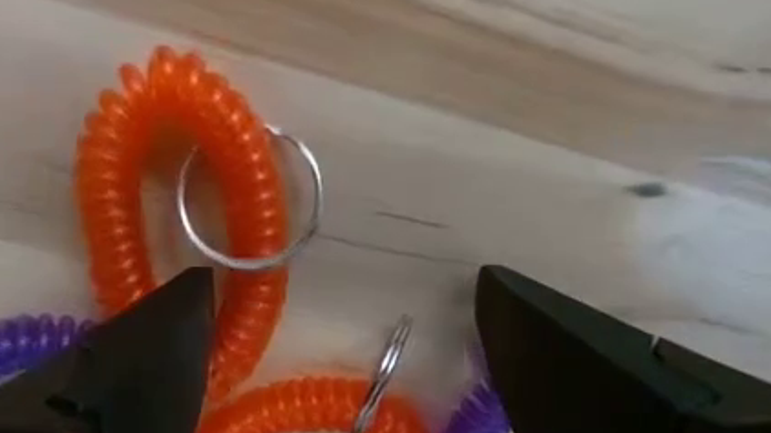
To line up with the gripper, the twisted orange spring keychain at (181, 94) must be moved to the right in this image.
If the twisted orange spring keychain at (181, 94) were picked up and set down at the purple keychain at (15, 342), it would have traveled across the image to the left.
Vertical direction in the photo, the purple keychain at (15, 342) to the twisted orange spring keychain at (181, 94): up.
